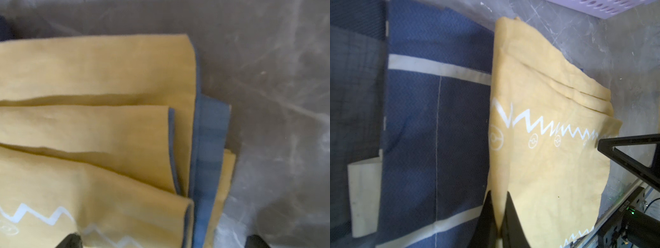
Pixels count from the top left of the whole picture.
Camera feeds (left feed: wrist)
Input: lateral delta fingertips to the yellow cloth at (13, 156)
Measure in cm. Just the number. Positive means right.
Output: -6.4
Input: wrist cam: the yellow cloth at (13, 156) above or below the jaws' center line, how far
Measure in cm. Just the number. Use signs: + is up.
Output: 3.4
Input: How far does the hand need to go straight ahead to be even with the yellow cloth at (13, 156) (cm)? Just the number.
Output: 1.4
